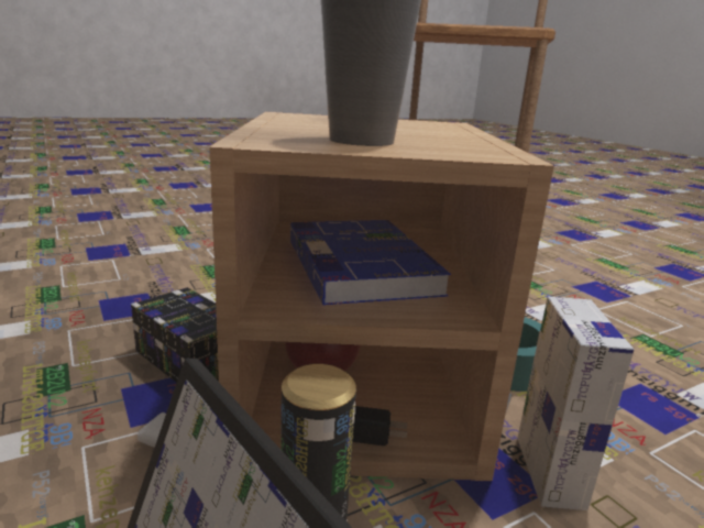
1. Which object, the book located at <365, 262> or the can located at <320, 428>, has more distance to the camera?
book
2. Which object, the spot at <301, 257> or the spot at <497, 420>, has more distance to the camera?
spot at <301, 257>
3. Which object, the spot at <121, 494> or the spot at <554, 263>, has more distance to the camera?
spot at <554, 263>
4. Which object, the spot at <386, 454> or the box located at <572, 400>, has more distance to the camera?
spot at <386, 454>
